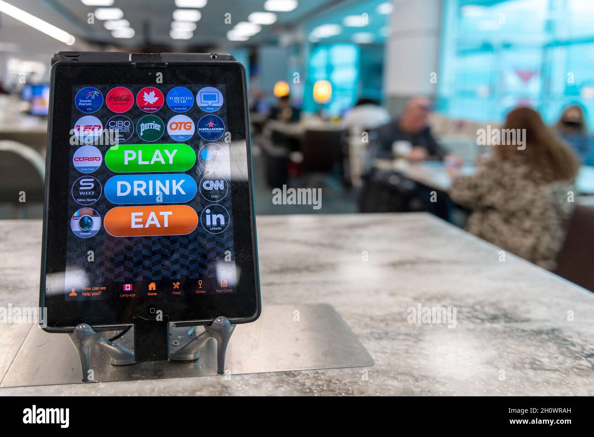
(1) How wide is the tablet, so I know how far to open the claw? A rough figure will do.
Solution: ~19 cm
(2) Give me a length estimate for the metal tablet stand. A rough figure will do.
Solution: ~14 cm
